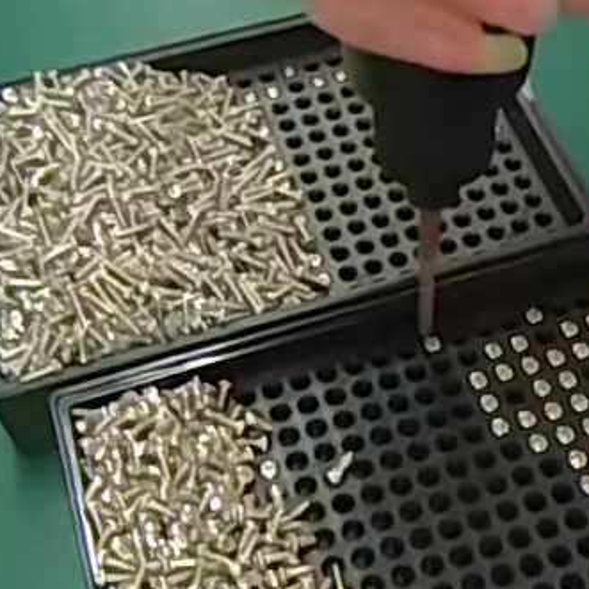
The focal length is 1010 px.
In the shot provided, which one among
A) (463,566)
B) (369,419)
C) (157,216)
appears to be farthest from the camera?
(157,216)

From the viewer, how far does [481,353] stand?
0.704 feet

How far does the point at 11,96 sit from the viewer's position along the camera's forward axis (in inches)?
9.83

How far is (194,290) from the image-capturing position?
8.53 inches

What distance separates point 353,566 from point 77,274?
0.083 metres

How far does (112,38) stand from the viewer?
0.870 m

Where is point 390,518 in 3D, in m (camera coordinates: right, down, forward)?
(0.019, 0.044, 0.193)

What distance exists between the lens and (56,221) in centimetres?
22.4

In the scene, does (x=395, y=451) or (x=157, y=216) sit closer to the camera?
(x=395, y=451)

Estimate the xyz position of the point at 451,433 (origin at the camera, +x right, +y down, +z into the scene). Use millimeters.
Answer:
(32, 28, 204)

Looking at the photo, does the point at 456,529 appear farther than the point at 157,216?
No

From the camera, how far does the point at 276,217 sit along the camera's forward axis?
235 millimetres

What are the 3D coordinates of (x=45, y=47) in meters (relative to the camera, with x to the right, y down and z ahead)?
(-0.198, -0.195, 0.852)

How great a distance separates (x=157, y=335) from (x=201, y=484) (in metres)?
0.035

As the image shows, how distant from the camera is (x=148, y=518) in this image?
0.610 feet

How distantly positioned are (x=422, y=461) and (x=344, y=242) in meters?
0.059

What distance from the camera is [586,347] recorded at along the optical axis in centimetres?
21.4

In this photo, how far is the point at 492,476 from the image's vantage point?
0.198m

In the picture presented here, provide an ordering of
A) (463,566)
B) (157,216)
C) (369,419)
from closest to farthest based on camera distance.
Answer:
(463,566)
(369,419)
(157,216)

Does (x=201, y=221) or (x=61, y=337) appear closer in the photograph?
(x=61, y=337)

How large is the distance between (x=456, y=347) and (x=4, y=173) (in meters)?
0.107

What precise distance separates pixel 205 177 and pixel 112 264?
3.5cm
